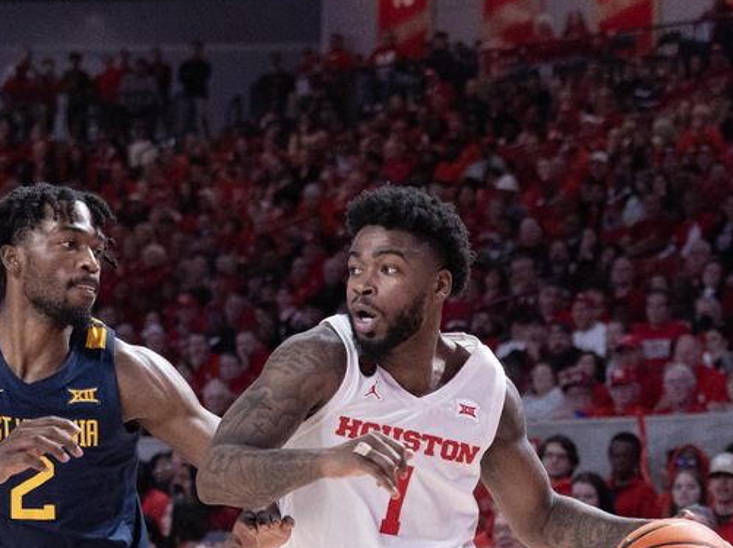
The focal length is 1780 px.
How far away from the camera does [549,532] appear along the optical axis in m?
4.90

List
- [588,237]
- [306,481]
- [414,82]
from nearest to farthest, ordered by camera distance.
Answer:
[306,481], [588,237], [414,82]

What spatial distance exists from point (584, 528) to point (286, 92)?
18994 mm

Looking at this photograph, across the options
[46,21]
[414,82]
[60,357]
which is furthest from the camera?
[46,21]

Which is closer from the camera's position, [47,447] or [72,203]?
[47,447]

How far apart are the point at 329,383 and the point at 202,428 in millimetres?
602

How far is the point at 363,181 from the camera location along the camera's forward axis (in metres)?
18.3

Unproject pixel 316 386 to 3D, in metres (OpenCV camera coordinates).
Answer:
(-0.13, 0.28, 4.48)

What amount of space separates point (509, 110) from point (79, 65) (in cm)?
783

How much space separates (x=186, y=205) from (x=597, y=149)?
5.13 metres

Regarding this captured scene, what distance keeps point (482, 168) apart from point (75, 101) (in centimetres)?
795

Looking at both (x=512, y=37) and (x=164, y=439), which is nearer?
(x=164, y=439)

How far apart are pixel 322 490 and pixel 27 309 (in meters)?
0.98

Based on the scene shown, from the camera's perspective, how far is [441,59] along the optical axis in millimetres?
21113

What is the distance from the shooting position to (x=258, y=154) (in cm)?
2125

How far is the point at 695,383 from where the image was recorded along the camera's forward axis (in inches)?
446

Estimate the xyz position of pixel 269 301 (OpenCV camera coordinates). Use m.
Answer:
(-0.83, 0.24, 15.21)

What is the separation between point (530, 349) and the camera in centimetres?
1258

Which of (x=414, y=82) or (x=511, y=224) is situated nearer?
(x=511, y=224)

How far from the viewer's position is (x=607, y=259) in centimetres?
1403

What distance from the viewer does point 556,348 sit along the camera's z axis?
1227 cm

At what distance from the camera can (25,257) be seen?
4936 millimetres

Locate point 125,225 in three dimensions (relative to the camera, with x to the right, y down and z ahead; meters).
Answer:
(-2.60, -0.52, 19.18)
